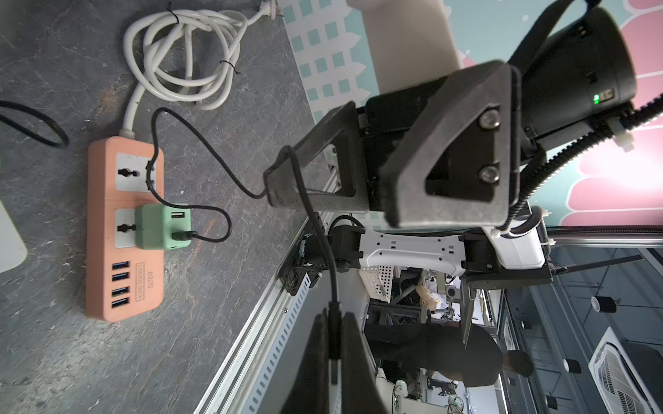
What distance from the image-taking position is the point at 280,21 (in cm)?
52.7

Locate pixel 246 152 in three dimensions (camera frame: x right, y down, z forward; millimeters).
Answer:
(-154, -79, 403)

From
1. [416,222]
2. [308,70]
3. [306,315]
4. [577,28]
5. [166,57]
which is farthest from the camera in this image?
[308,70]

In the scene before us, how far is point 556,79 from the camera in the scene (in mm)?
139

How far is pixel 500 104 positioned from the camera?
0.096 metres

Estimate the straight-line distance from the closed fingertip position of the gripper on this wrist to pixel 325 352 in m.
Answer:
0.023

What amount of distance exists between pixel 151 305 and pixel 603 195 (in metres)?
0.906

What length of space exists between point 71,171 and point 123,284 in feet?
0.344

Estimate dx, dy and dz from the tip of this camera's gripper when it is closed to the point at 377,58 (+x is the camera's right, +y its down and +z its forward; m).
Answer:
(0.026, -0.131, 0.044)

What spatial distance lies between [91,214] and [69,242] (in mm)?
27

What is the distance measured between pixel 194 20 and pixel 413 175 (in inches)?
14.72

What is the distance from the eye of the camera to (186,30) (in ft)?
0.992

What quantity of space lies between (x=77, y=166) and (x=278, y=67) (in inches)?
15.68

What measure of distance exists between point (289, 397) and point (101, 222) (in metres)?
0.246

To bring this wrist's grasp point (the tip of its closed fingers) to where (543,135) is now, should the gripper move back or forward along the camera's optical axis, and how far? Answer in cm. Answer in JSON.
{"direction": "forward", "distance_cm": 6.4}

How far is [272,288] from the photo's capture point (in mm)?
444

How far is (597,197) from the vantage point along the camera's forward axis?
56.8 cm

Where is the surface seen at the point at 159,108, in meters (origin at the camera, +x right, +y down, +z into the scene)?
(-0.212, -0.105, 0.280)

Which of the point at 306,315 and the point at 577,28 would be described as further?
the point at 306,315

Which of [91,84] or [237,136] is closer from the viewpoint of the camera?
[91,84]

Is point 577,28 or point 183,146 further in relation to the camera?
point 183,146

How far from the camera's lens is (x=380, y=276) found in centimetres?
98.2

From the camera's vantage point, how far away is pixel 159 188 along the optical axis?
246 mm

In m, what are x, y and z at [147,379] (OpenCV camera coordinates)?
(-0.202, 0.180, 0.249)

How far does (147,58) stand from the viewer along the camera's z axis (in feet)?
0.850

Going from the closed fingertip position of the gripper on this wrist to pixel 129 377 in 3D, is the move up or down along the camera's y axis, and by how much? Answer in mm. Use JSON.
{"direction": "down", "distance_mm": 118}

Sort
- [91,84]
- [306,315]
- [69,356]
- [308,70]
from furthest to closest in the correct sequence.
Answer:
[308,70]
[306,315]
[91,84]
[69,356]
